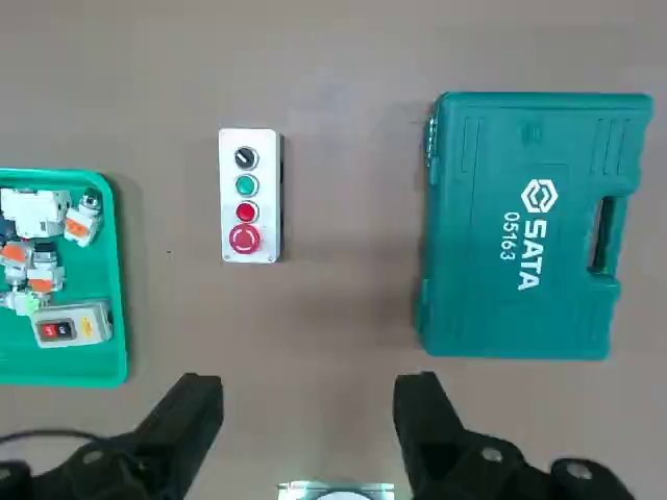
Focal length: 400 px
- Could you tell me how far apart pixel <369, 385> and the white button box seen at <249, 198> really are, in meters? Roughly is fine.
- About 0.35 m, straight-line.
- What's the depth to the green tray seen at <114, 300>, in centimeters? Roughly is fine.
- I'd say 59 cm.
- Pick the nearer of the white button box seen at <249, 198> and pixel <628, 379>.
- The white button box seen at <249, 198> is nearer the lens.
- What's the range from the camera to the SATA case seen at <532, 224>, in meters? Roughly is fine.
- Close to 0.50 m.
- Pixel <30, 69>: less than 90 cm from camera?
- Yep
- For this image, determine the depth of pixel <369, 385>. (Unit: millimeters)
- The camera is 640 mm from pixel <369, 385>.
